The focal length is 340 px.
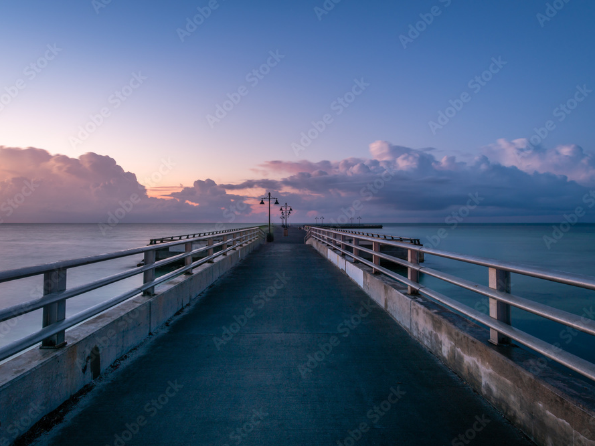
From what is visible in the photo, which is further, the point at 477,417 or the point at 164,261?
the point at 164,261

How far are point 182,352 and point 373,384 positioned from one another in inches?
97.8

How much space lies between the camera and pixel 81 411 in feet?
9.92

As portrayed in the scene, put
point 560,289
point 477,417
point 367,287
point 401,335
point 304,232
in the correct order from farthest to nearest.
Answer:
point 304,232
point 560,289
point 367,287
point 401,335
point 477,417

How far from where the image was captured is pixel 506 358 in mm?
3128

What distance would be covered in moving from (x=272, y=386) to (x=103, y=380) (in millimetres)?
1854

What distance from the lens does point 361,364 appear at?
13.7 ft

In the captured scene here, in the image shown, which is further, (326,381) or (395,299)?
(395,299)

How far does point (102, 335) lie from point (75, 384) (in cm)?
60

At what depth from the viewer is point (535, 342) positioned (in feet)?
9.44

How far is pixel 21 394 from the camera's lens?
2.63 metres

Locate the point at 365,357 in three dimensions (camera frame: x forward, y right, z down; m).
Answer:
(4.41, 0.87, 1.73)

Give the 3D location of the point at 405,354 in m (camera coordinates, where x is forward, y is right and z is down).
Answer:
(4.50, 1.41, 1.73)

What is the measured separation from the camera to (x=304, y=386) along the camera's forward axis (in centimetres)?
360

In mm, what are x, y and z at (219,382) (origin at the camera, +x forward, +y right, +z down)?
(3646, -842, 1735)

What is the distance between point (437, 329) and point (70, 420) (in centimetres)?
406

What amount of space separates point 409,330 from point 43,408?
4623mm

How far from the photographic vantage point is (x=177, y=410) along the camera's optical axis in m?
3.11

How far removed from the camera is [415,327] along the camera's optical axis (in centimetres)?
511

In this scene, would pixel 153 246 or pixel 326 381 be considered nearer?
pixel 326 381

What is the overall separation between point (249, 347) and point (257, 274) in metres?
6.87

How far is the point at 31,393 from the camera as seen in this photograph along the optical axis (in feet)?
9.02

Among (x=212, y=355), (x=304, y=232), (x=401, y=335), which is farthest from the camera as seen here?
(x=304, y=232)
